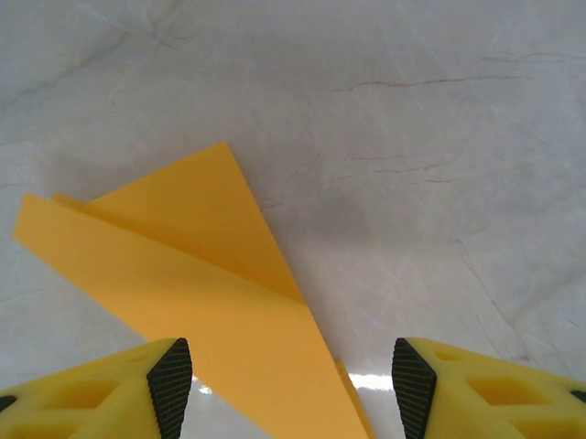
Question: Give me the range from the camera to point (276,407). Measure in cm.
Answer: About 13.5 cm from the camera.

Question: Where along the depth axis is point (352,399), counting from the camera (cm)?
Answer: The depth is 14.2 cm.

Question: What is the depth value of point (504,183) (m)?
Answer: 0.136 m.

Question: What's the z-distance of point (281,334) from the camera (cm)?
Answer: About 13.0 cm from the camera.

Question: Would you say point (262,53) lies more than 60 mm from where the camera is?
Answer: yes

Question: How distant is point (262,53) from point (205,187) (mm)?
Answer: About 52 mm apart.

